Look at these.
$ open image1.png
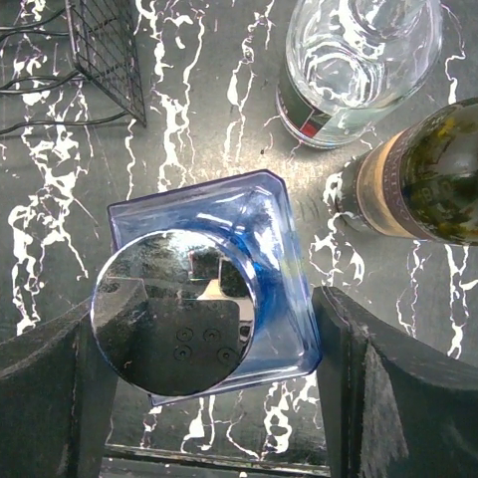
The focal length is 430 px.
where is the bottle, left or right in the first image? right
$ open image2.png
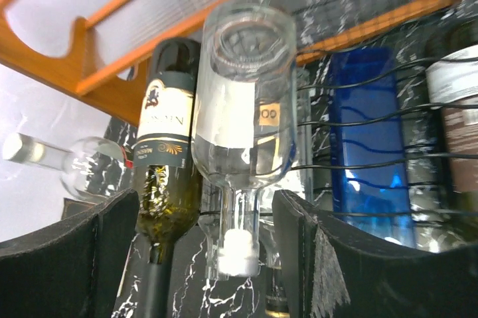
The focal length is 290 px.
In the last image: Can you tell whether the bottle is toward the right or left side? left
